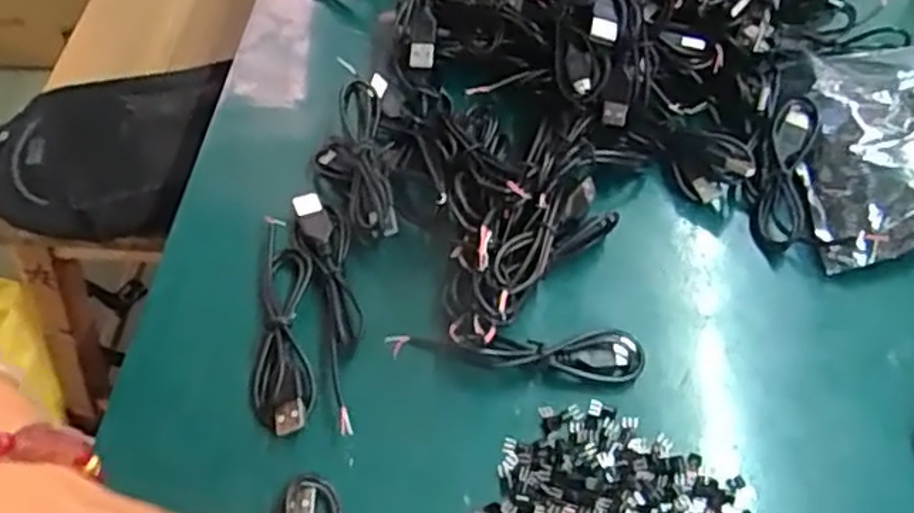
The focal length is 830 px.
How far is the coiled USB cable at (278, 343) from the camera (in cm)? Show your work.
Edge pixels: (282, 222), (282, 439)
Real size ≈ 9.7 cm
Size in pixels = 439 − 222 = 217 px
Depth = focal length × real size ÷ size in pixels = 830 × 9.7 ÷ 217 = 37.1 cm
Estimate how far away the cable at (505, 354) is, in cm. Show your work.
Edge pixels: (393, 354), (644, 354)
Real size ≈ 11.2 cm
Size in pixels = 644 − 393 = 251 px
Depth = focal length × real size ÷ size in pixels = 830 × 11.2 ÷ 251 = 37.0 cm
